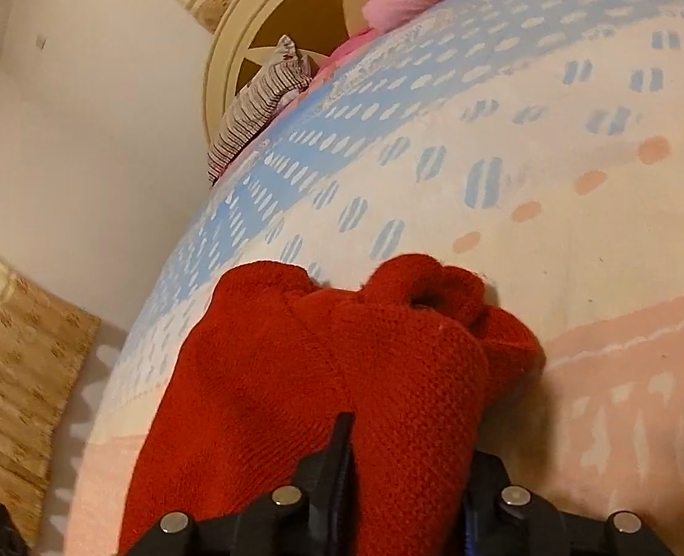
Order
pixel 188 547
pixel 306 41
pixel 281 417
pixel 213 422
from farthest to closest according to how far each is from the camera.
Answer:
pixel 306 41
pixel 213 422
pixel 281 417
pixel 188 547

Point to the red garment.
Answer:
(332, 347)

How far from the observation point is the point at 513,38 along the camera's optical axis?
0.283m

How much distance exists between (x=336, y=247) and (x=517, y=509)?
20.9cm

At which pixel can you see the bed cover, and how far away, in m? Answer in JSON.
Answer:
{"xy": [637, 212], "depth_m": 0.102}

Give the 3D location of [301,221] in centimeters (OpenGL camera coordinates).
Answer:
(-3.7, 5.1, -33.3)

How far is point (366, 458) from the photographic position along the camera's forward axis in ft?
0.266

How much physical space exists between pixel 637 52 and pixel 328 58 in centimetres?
143.9

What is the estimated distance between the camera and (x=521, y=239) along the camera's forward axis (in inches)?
5.45

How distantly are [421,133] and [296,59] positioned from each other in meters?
1.368

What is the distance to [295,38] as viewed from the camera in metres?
1.360

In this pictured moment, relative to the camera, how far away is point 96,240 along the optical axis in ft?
5.981

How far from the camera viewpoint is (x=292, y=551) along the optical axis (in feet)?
0.195

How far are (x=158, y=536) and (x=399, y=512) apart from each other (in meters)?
0.052

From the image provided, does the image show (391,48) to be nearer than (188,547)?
No

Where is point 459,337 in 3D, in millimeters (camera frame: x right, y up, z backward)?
(28, -14, -88)

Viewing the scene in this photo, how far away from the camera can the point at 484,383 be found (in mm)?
86

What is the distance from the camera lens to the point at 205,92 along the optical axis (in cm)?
163.3

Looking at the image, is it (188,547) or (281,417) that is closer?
(188,547)
